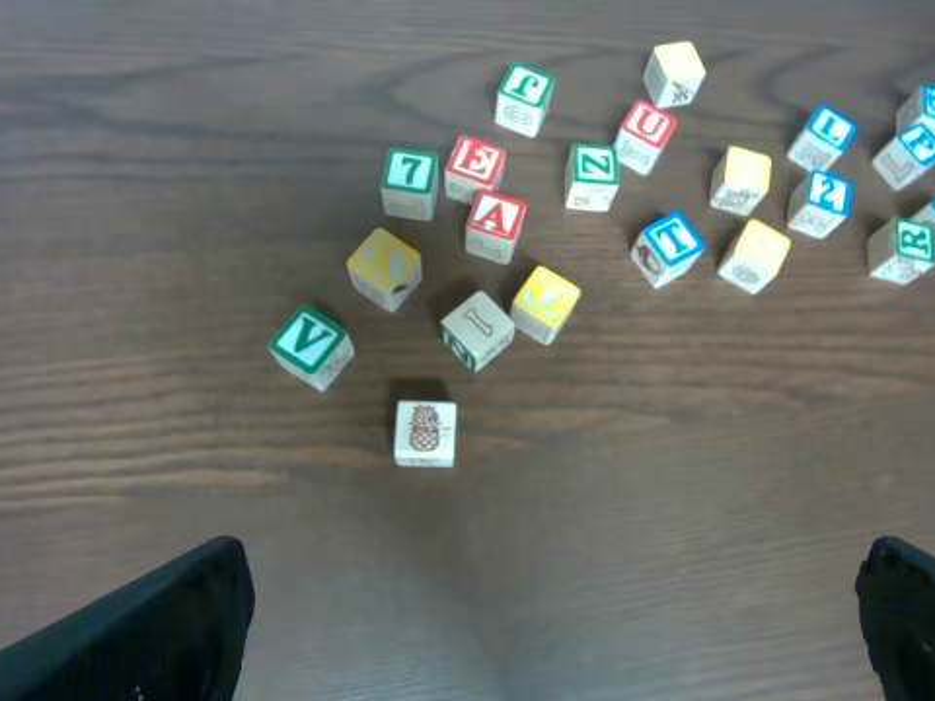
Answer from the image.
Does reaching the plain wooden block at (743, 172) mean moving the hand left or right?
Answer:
right
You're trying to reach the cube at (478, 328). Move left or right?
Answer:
left
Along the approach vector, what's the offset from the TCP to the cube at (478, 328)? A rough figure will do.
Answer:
about 10 inches
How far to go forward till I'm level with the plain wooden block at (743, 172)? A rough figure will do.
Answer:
about 14 inches
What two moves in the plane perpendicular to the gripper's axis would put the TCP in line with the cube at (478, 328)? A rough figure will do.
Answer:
2 inches left / 3 inches down
